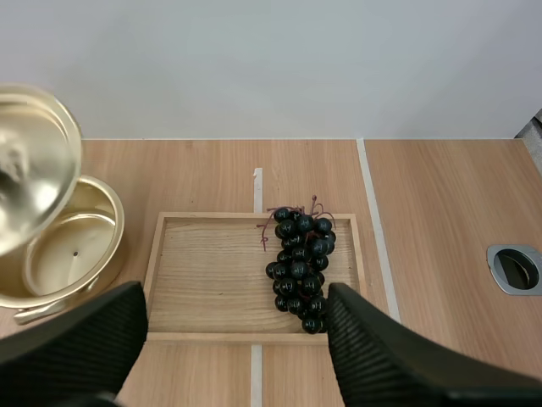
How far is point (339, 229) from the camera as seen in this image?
439 mm

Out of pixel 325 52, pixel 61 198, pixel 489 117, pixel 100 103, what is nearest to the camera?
pixel 61 198

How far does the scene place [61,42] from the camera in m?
0.381

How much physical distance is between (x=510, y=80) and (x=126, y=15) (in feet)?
1.598

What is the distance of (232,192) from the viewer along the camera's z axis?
479 mm

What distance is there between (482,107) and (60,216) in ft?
1.998

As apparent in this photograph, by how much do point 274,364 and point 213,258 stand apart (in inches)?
5.70

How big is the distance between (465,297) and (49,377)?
1.465 feet

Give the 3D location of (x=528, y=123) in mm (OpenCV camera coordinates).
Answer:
(402, -131, 512)

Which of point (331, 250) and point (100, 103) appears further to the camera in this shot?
point (100, 103)

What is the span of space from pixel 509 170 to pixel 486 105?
0.109 m

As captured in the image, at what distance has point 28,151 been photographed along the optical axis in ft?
0.937

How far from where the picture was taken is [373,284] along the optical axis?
41.0cm

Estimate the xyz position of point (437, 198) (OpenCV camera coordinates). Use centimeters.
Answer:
(23.9, -1.1, 47.5)

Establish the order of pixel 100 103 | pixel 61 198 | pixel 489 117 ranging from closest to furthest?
pixel 61 198
pixel 100 103
pixel 489 117

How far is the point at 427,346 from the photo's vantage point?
7.1cm

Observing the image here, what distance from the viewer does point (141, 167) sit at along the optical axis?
50.1 centimetres

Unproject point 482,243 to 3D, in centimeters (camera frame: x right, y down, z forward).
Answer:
(28.3, 5.0, 44.0)

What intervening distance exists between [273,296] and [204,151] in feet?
0.837

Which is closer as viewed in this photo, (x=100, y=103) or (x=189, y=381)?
(x=189, y=381)

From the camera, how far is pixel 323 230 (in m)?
0.395

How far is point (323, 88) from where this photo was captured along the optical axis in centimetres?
44.5

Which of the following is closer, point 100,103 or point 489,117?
point 100,103
